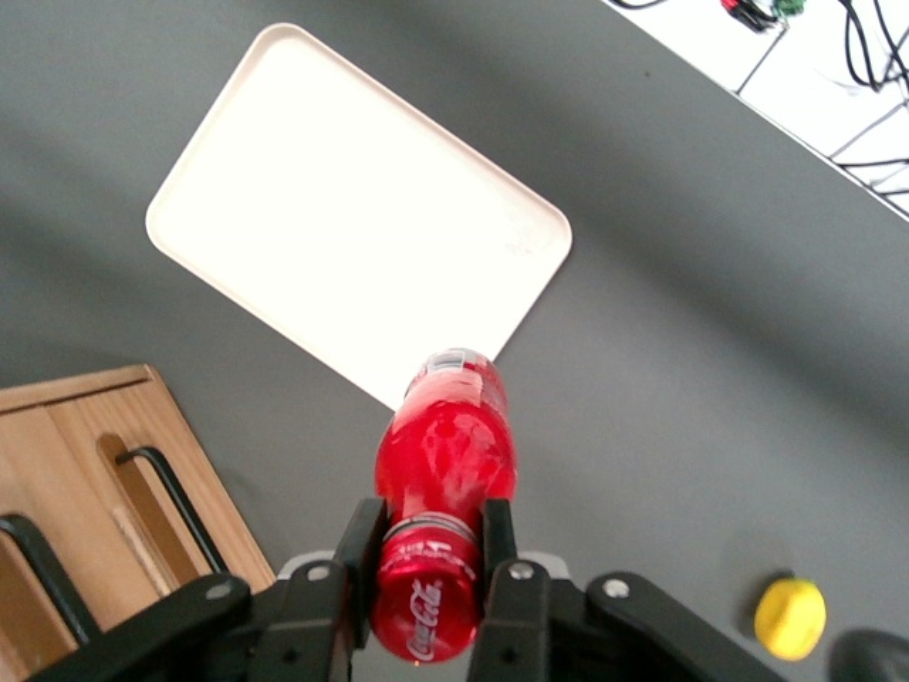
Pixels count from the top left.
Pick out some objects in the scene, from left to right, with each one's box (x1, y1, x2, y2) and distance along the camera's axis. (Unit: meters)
wooden cabinet: [0, 365, 274, 681]; 0.424 m
white rectangular tray: [146, 24, 571, 409]; 0.566 m
yellow lemon: [754, 578, 827, 661]; 0.566 m

